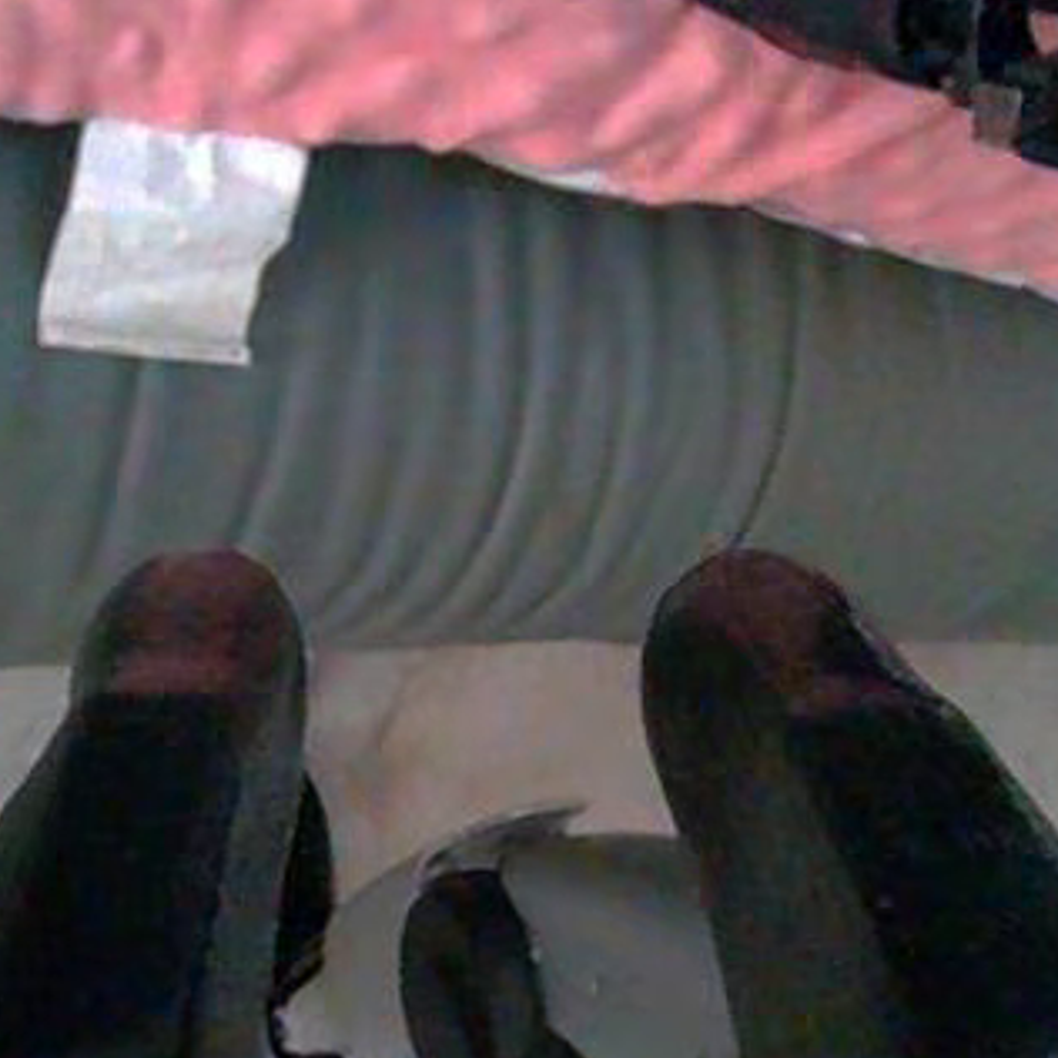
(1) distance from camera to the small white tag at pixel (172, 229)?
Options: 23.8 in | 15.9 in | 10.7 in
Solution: 10.7 in
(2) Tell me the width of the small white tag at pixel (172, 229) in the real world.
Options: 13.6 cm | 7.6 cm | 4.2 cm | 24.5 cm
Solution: 4.2 cm
